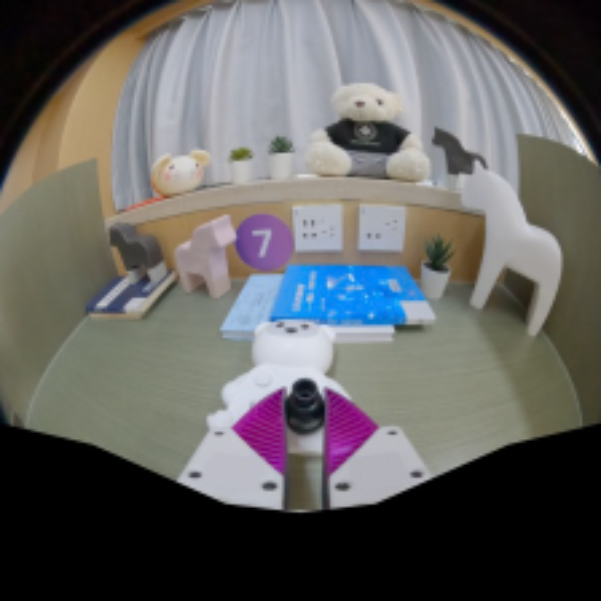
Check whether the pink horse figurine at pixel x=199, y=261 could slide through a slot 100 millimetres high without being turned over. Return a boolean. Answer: False
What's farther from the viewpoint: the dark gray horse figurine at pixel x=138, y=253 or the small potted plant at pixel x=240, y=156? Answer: The small potted plant.
